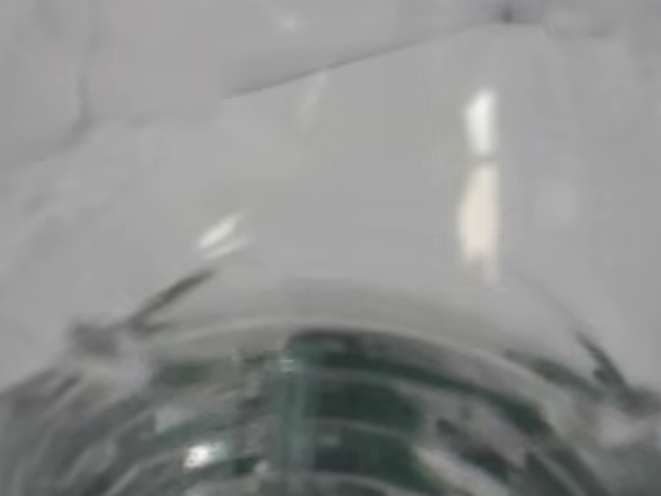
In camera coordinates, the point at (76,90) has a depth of 39.5 cm.
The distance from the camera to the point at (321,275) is 31.7 cm.
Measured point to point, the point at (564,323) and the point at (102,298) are 14.5 cm apart.
